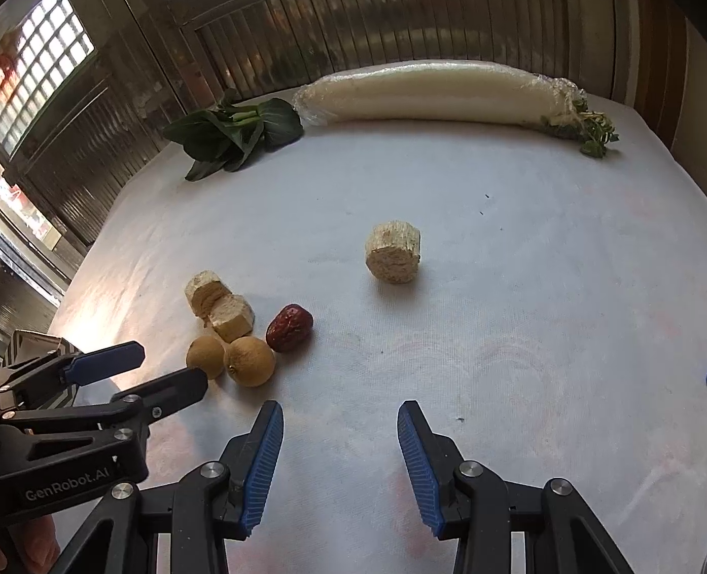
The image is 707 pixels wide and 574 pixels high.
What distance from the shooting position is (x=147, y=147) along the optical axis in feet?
1.81

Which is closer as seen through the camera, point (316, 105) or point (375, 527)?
point (375, 527)

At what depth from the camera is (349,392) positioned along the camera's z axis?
0.476ft

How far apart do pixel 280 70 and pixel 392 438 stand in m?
0.56

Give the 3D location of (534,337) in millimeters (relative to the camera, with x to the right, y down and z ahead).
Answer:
(93, 23, 140)

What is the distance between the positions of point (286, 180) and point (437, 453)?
0.840ft

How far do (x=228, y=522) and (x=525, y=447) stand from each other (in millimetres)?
122

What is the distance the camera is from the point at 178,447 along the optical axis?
0.466 ft

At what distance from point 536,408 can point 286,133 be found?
34.5cm

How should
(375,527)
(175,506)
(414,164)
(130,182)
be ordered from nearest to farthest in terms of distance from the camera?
(175,506), (375,527), (414,164), (130,182)

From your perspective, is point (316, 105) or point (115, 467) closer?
point (115, 467)

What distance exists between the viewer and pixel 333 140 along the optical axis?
0.30 m

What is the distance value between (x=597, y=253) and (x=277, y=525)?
24.4 cm

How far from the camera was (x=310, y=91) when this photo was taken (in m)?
0.30

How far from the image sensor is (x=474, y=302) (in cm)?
16.0

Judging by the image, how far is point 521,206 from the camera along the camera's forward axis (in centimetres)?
19.5

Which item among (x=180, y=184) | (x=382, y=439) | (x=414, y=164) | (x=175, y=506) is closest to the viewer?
(x=175, y=506)

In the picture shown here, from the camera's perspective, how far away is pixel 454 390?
0.14 meters

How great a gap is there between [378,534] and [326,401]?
69 millimetres

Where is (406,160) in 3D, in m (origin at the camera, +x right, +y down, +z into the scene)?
(0.046, -0.109, 0.251)

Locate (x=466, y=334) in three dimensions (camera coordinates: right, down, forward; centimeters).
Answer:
(5.8, 2.3, 15.0)

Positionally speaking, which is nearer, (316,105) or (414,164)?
(414,164)

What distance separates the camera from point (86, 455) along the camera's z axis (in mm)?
59
